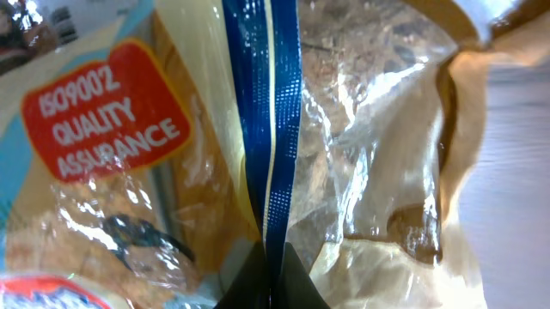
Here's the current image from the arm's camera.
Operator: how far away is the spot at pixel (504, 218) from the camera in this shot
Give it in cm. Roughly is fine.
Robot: 14 centimeters.
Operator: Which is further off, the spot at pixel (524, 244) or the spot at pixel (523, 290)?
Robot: The spot at pixel (523, 290).
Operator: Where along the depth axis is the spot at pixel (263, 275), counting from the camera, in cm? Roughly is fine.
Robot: 7 centimeters.
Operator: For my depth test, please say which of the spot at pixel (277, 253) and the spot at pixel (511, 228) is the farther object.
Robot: The spot at pixel (511, 228).
